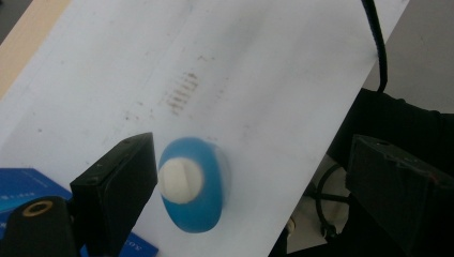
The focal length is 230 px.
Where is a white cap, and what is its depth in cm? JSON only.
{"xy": [180, 176], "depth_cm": 15.9}
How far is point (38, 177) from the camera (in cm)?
34.9
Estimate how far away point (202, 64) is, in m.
0.377
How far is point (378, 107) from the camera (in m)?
0.435
